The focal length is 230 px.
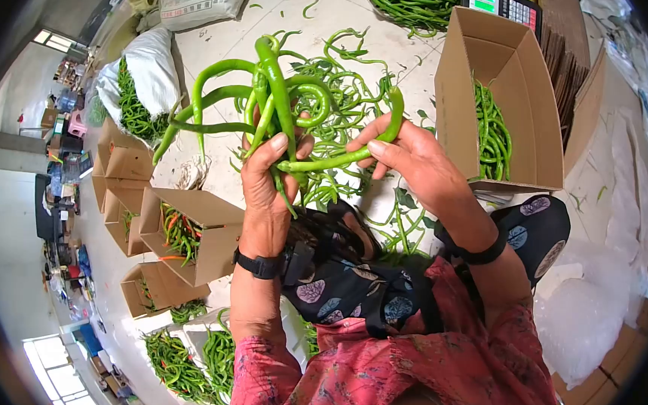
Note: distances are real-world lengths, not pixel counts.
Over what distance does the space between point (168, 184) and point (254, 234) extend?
42.71 inches

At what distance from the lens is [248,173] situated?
0.23 meters

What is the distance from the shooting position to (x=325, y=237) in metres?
0.43

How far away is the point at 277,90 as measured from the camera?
190 millimetres

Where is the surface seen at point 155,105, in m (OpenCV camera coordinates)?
(-0.838, -0.462, 0.848)

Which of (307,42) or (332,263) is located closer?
(332,263)

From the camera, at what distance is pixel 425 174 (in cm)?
19.9

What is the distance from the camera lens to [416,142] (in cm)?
20.7

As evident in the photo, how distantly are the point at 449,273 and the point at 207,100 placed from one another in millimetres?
515

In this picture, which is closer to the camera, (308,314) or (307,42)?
(308,314)

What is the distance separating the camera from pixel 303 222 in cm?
41.0

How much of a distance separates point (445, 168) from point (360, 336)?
1.088ft

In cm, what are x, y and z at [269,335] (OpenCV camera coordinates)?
(-8.2, 20.1, 30.3)

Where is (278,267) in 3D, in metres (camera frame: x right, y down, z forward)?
(-0.065, 0.093, 0.318)

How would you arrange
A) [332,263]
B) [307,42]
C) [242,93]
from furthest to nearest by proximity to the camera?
[307,42] > [332,263] > [242,93]

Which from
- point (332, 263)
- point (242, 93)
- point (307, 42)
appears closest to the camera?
point (242, 93)

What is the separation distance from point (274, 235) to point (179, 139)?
1.07 metres

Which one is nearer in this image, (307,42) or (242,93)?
(242,93)

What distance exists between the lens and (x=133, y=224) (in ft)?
2.23

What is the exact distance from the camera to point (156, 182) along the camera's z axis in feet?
3.56

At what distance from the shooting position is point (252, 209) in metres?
0.28

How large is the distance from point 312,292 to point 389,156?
0.950ft

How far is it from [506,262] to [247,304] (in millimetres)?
358
